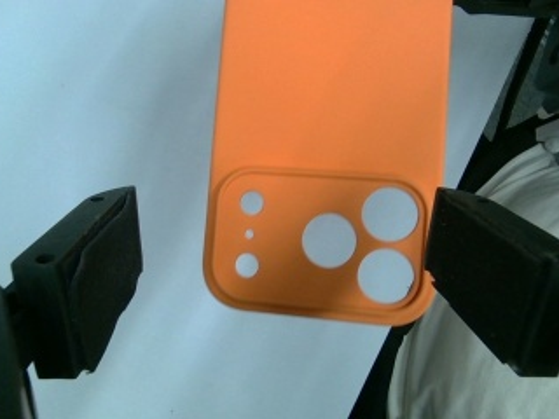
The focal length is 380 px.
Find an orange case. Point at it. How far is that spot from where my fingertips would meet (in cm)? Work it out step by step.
Where the fingertips would meet: pixel (292, 234), depth ≈ 11.4 cm
Orange case: pixel (331, 131), depth ≈ 12.2 cm
Ahead = object depth - fingertip depth = 12.2 - 11.4 = 0.8 cm
Right of the fingertips ≈ 1.3 cm
Down from the fingertips ≈ -3.3 cm
Distance = √(ahead² + right² + down²) = √(0.8² + 1.3² + (-3.3)²) = 3.6 cm
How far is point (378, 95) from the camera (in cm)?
12.1
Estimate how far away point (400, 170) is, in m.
0.12
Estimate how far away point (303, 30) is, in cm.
12.4
